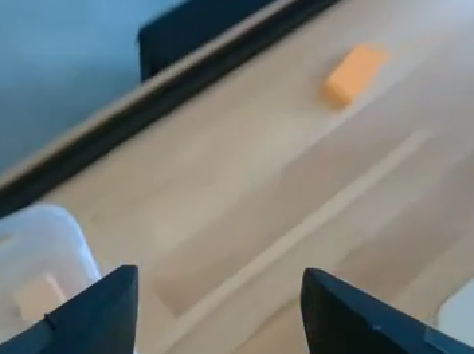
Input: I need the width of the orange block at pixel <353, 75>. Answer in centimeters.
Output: 3.2
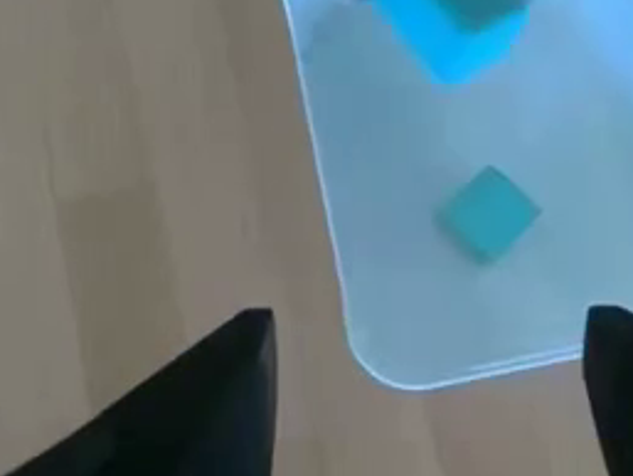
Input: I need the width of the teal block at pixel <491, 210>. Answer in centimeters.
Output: 3.4
